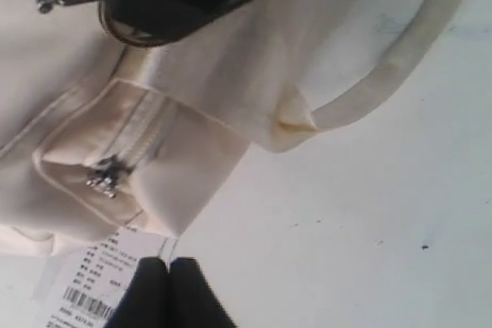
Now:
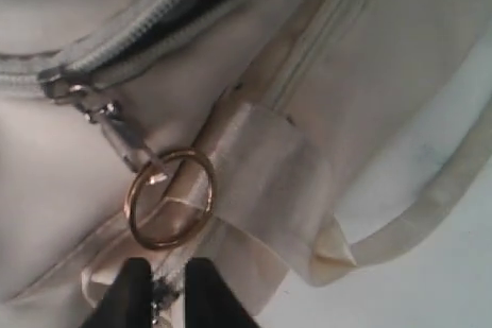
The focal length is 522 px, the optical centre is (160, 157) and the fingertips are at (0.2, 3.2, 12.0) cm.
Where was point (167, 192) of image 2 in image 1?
[115, 73]
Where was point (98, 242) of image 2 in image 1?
[46, 124]
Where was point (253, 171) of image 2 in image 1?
[203, 49]
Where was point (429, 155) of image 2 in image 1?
[390, 21]
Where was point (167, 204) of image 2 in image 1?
[115, 85]
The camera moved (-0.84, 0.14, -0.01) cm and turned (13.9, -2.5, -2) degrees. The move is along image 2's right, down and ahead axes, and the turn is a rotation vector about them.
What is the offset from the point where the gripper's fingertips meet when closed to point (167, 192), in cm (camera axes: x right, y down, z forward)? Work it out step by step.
Same point in image 1: (115, 73)
Lens distortion: small
Without the rotation = (115, 73) rotated by (-13.9, 2.5, 2) degrees = (139, 199)
Shift in x = 139 - 167 = -28 px
Pixels from centre = 139 - 160 = -21 px
Depth = (focal length * move right - pixels from centre * move ahead) / shift = (522 * (-0.84) - (-21) * (-0.01)) / (-28) = (-438.48 - 0.21) / (-28) = -438.69 / (-28) = 15.7 cm
Right of the camera = (x - centre x) * depth / focal length = (167 - 160) * 15.7 / 522 = 0.2 cm
Down from the camera = (y - centre y) * depth / focal length = (192 - 157) * 15.7 / 522 = 1.1 cm
From the fingertips = (right, down, depth) - fingertips = (0.2, 1.1, 15.7) - (0.2, 3.2, 12.0) = (0.0, -2.1, 3.7) cm
Is that point where the fingertips would close? no
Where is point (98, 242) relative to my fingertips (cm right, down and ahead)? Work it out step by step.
Same point in image 1: (46, 124)
Lens distortion: small
Without the rotation = (46, 124) rotated by (-13.9, 2.5, 2) degrees = (67, 248)
Shift in x = 67 - 98 = -31 px
Pixels from centre = 67 - 160 = -93 px
Depth = (focal length * move right - pixels from centre * move ahead) / shift = (522 * (-0.84) - (-93) * (-0.01)) / (-31) = (-438.48 - 0.93) / (-31) = -439.41 / (-31) = 14.2 cm
Right of the camera = (x - centre x) * depth / focal length = (98 - 160) * 14.2 / 522 = -1.7 cm
Down from the camera = (y - centre y) * depth / focal length = (242 - 157) * 14.2 / 522 = 2.3 cm
From the fingertips = (right, down, depth) - fingertips = (-1.7, 2.3, 14.2) - (0.2, 3.2, 12.0) = (-1.9, -0.9, 2.2) cm
Is that point where the fingertips would close? no
